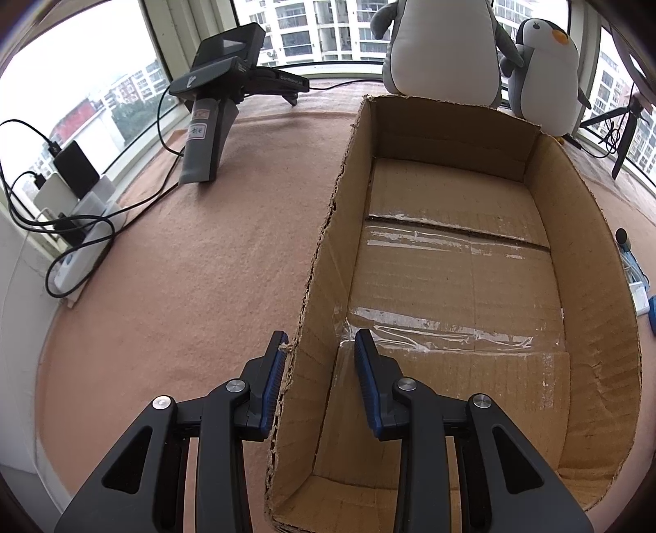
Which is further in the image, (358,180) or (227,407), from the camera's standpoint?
(358,180)

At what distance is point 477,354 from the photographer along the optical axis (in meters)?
0.115

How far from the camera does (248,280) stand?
0.534 ft

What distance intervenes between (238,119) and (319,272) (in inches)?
12.97

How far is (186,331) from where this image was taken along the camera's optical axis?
149mm

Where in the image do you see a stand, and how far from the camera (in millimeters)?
(221, 82), 181 millimeters

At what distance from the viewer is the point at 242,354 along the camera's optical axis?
0.138 meters

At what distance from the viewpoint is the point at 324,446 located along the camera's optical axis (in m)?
0.102

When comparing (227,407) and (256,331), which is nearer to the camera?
(227,407)

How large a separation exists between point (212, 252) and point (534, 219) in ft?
0.868

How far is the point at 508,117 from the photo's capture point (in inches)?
5.35

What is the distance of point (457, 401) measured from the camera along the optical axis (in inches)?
2.78

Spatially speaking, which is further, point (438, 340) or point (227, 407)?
point (438, 340)

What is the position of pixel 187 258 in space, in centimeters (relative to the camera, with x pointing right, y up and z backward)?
(-10.7, 1.1, -18.0)

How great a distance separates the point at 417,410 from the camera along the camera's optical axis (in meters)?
0.066

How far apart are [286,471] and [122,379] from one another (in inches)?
6.14

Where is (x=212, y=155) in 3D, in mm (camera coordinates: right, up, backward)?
(-111, 119, -218)

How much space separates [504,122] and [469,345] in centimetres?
18.1
